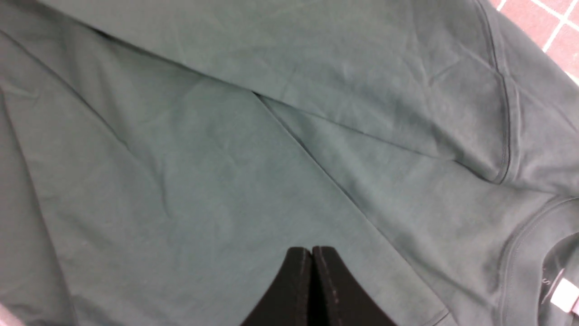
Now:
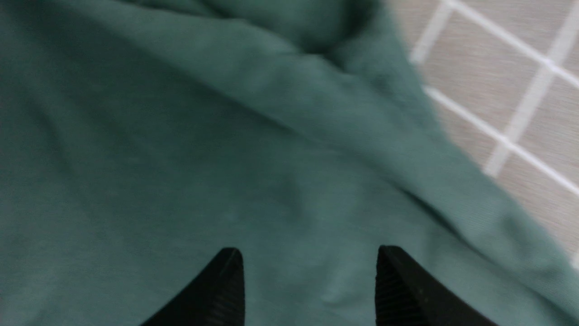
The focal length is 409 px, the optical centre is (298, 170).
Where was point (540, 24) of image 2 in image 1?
out of view
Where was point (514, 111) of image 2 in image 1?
out of view
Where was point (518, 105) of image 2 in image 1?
out of view
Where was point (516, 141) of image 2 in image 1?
out of view
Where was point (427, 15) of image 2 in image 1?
out of view
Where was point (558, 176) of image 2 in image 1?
out of view
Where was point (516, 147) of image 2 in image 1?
out of view
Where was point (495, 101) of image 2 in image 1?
out of view
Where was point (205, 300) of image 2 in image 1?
on the gripper
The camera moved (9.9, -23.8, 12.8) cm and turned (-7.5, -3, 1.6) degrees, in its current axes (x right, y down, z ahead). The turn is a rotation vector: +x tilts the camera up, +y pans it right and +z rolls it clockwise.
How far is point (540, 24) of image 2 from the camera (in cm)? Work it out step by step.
Same point in image 1: out of view, so can't triangulate
Depth ≈ 18.6 cm
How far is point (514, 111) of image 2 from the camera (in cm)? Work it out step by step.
Same point in image 1: out of view, so can't triangulate
Depth ≈ 18.4 cm
